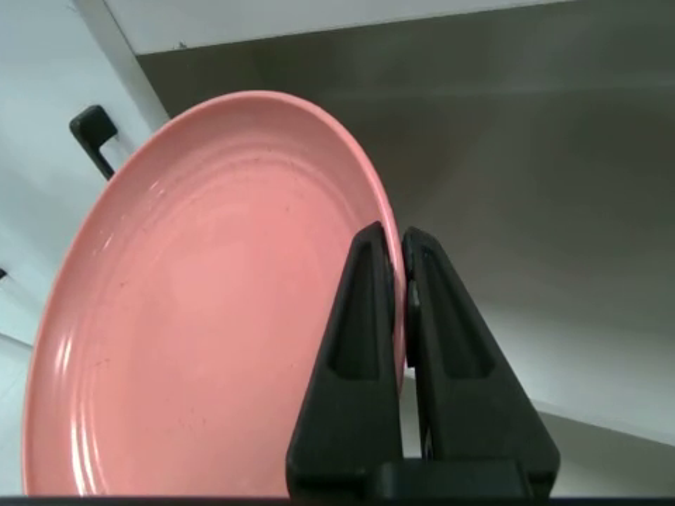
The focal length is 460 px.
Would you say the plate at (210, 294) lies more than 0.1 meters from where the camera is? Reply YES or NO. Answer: YES
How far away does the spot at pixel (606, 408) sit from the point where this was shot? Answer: Around 0.316 meters.
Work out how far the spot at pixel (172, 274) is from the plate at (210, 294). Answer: I'd say 0.022 meters.
